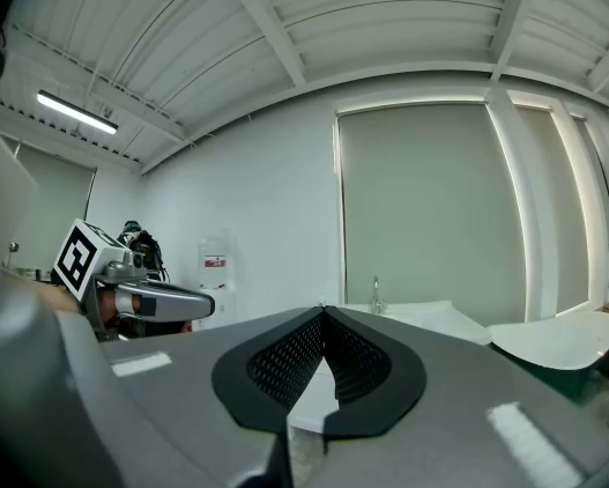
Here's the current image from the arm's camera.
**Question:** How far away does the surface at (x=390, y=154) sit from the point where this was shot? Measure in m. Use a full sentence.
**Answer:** In camera coordinates, the surface at (x=390, y=154) has a depth of 1.21 meters.

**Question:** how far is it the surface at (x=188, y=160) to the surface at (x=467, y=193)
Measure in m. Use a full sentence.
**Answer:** The straight-line distance between the surface at (x=188, y=160) and the surface at (x=467, y=193) is 3.24 meters.

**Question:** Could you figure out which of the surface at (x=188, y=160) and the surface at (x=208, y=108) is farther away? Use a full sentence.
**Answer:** Between the surface at (x=188, y=160) and the surface at (x=208, y=108), the greater distance from the camera belongs to the surface at (x=188, y=160).

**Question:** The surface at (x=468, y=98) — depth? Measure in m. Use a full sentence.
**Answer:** Seen from the camera, the surface at (x=468, y=98) lies at a depth of 0.83 meters.

